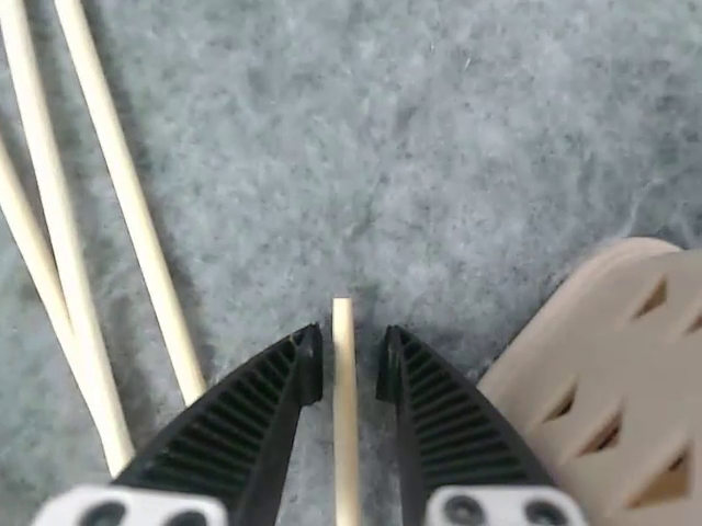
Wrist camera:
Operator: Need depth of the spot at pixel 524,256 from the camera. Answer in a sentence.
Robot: It's about 136 mm away.
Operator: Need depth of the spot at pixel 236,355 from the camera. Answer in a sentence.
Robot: It's about 133 mm away.
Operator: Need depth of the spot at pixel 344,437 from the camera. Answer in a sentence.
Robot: It's about 130 mm away.
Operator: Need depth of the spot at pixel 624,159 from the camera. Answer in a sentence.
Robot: It's about 136 mm away.
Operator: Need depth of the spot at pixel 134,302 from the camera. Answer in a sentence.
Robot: It's about 135 mm away.
